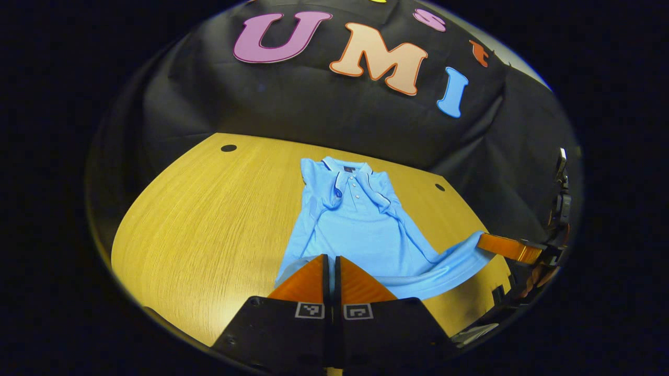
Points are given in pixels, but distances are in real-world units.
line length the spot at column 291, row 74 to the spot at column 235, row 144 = 32 centimetres
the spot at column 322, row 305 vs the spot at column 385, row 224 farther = the spot at column 385, row 224
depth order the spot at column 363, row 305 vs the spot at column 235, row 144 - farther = the spot at column 235, row 144
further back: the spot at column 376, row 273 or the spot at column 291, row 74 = the spot at column 291, row 74
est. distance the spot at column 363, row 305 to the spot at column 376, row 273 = 21 centimetres
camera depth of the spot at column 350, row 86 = 44 centimetres
